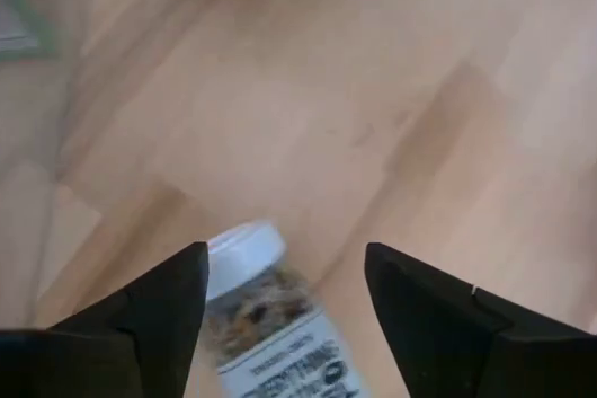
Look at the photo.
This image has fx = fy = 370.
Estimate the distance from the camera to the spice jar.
4.7 inches
